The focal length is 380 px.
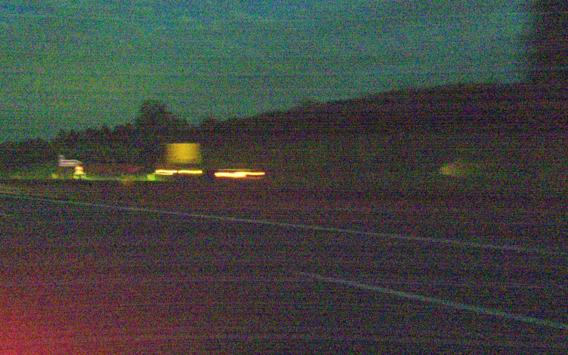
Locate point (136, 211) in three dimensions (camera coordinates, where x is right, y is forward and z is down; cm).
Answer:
(-537, 1361, 122)

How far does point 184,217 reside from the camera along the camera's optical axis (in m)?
11.9

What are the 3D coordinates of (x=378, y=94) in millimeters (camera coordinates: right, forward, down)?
(10991, 46308, -9487)

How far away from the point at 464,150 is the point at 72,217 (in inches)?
1178

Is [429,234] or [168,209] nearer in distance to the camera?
[429,234]

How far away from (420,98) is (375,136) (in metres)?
5.86

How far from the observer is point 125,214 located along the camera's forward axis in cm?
1274

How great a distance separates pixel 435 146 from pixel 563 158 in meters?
9.06

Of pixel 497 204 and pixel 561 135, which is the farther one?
pixel 561 135

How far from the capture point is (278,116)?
56193 millimetres

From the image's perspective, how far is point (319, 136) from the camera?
44.7 m

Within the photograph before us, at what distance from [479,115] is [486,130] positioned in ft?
10.6

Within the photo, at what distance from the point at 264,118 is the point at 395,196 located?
155ft

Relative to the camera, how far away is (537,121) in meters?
31.4

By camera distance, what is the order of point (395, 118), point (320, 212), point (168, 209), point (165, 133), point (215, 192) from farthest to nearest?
point (165, 133)
point (395, 118)
point (168, 209)
point (215, 192)
point (320, 212)

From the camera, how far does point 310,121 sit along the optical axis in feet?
151

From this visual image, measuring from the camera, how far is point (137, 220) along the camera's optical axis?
1116 centimetres

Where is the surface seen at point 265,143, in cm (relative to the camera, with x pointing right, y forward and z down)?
(-242, 4949, -420)

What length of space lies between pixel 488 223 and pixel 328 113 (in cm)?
3723

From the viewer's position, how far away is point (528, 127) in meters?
32.5

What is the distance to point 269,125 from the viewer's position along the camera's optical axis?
5328 centimetres

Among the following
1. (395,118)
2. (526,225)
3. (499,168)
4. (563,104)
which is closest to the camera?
(526,225)

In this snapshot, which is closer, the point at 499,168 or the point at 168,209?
the point at 168,209
